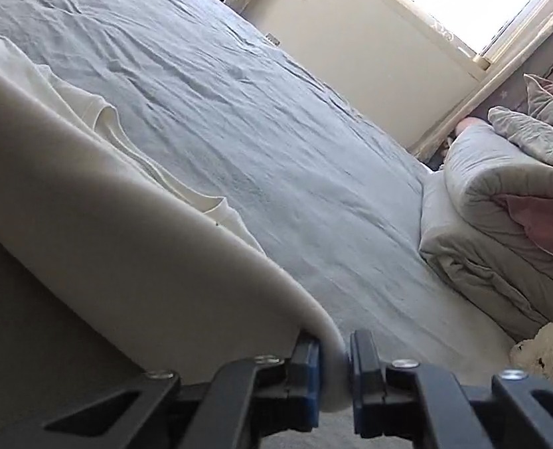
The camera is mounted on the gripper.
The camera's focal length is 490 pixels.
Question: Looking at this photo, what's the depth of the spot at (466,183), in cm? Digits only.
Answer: 73.5

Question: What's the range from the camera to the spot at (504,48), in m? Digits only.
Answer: 2.290

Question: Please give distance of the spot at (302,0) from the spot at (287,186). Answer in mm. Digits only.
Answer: 2224

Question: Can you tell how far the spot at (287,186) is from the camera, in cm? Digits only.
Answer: 60.5

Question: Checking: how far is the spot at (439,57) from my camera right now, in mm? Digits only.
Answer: 2373

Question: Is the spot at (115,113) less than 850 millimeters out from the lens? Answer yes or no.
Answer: yes

